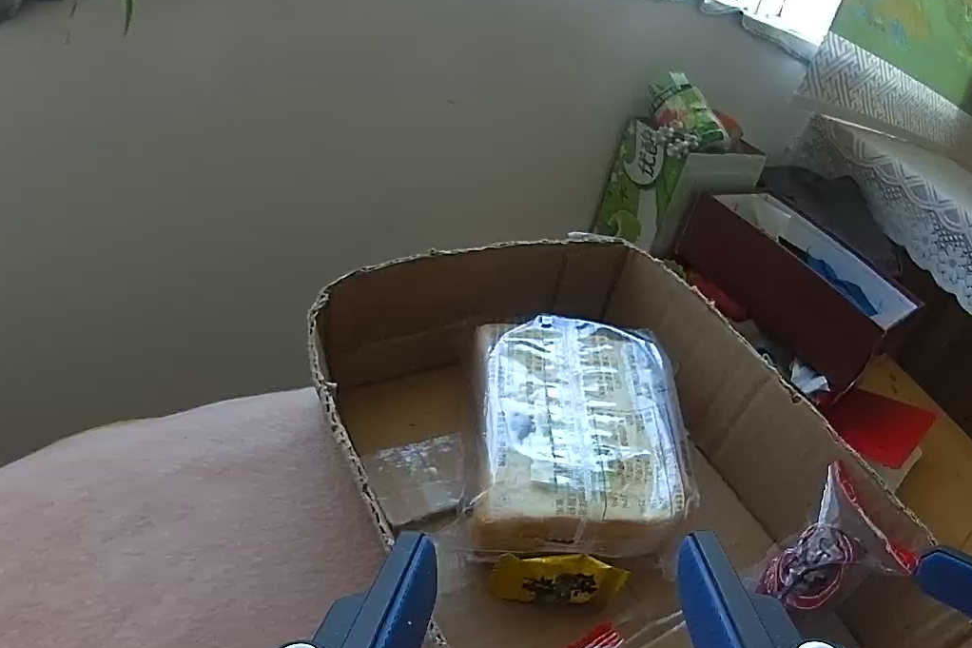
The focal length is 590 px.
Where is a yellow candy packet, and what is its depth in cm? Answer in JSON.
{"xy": [523, 579], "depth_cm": 19.8}
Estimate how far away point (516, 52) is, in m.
0.583
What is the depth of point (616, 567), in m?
0.208
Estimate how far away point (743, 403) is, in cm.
25.8
